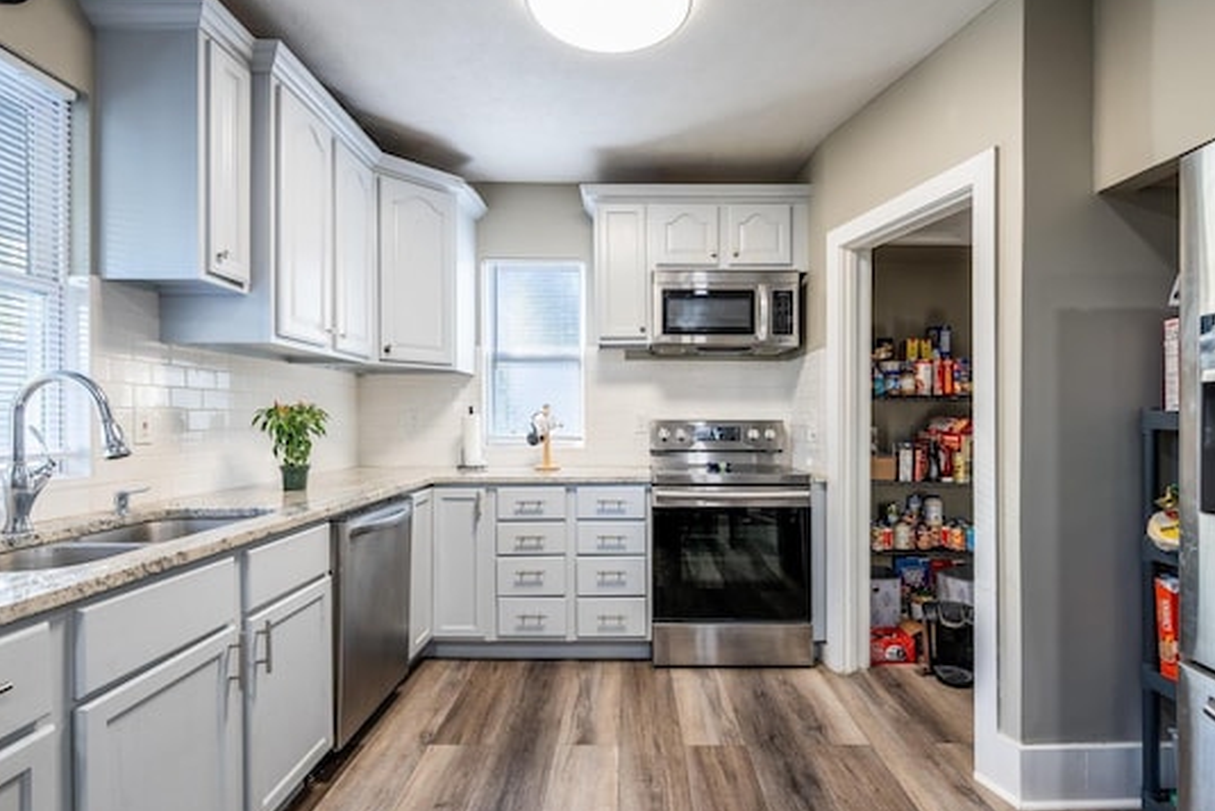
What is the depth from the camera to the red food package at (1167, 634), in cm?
188.7
